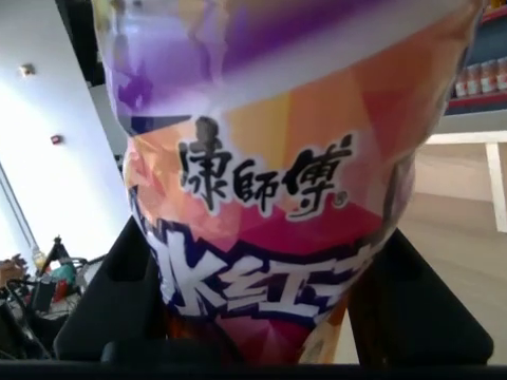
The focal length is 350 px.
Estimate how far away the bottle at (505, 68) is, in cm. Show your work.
Real size ≈ 15.8 cm
Endpoints: (505, 57), (505, 90)
Size in the image = 90 - 57 = 33 px
Depth = focal length · real size / size in the image = 350 · 15.8 / 33 = 167.6 cm
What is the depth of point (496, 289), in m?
0.446
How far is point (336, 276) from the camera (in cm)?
7.0
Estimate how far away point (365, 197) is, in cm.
6.1
